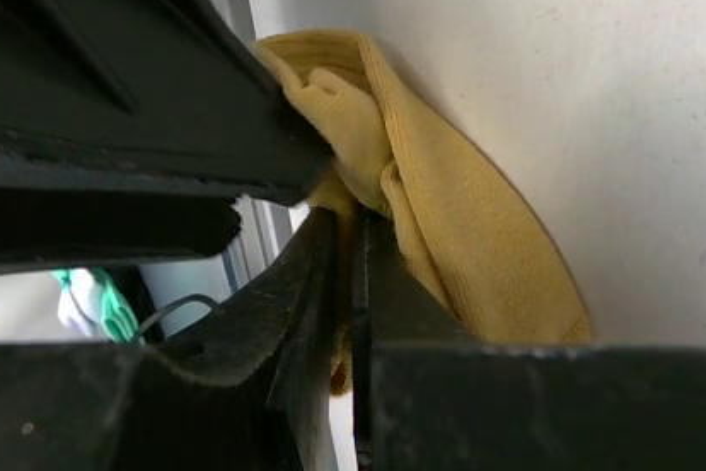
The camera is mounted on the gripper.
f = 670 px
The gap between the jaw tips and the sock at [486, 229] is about 1.6 inches.
